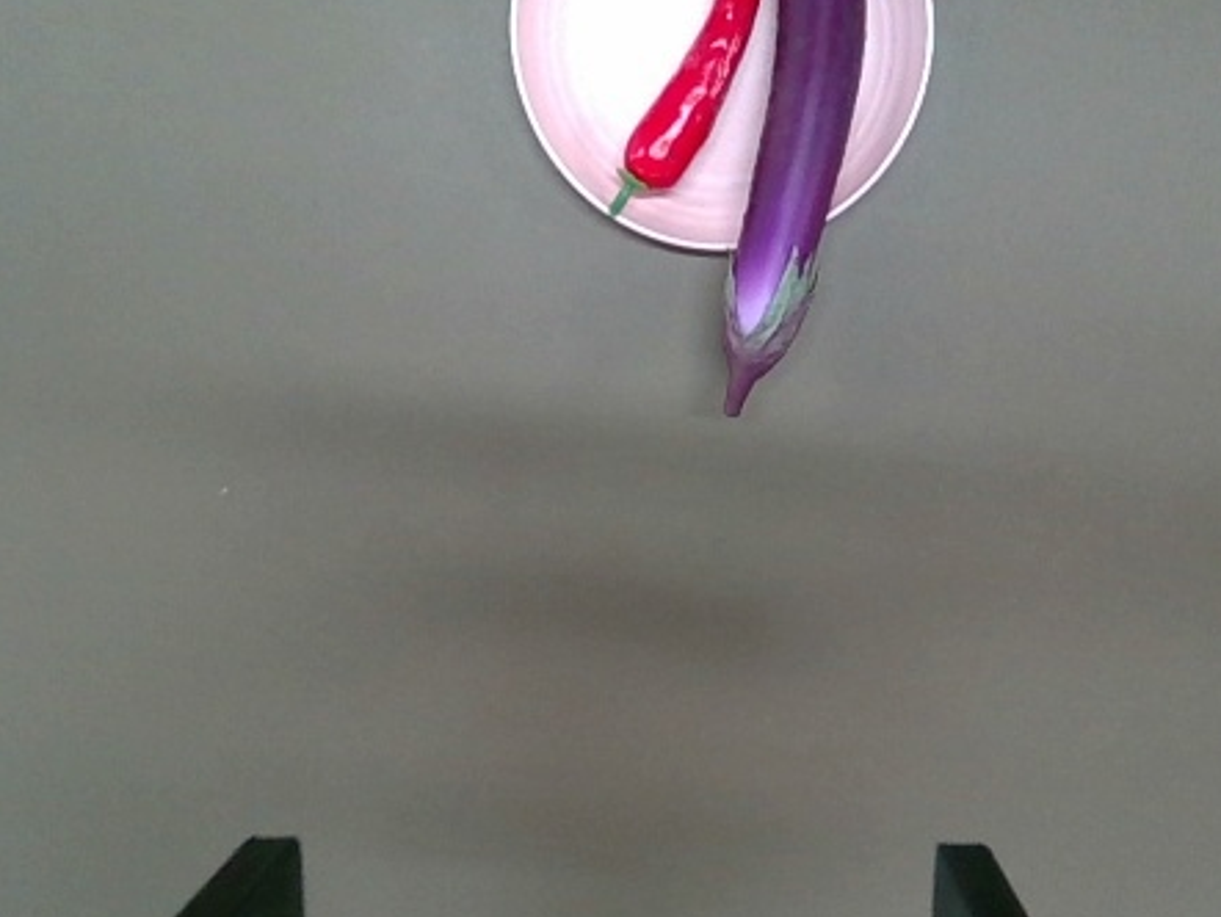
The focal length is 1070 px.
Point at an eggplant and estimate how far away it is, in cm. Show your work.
Pixel: (821, 34)
Edge pixels: (760, 141), (842, 153)
Size in pixels = √((842 − 760)² + (153 − 141)²) = 83 px
Actual size ≈ 3.8 cm
Distance from the camera = focal length × actual size ÷ size in pixels = 1070 × 3.8 ÷ 83 = 49.0 cm
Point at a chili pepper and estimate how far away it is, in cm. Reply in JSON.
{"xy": [672, 131], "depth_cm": 49.7}
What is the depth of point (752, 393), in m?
0.558
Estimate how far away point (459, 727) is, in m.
0.589
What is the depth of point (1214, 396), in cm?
56.6
